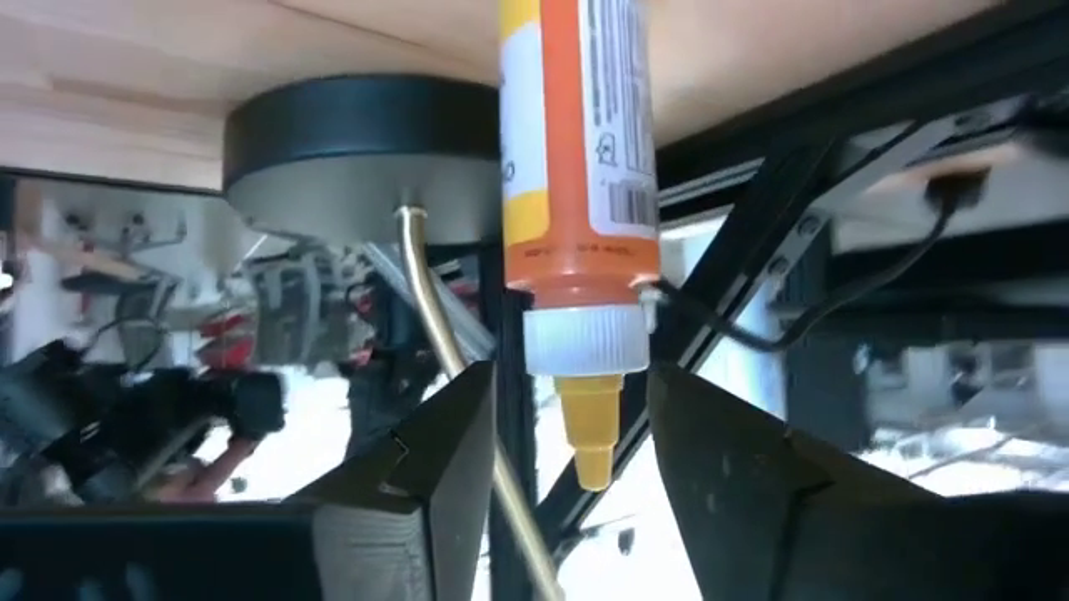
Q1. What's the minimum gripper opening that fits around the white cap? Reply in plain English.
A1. The white cap is roughly 0.015 m across.

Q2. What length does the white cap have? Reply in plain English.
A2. The span of the white cap along its longest direction is 0.027 m.

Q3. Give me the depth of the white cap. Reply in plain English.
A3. The z-distance from the camera to the white cap is 0.115 m.

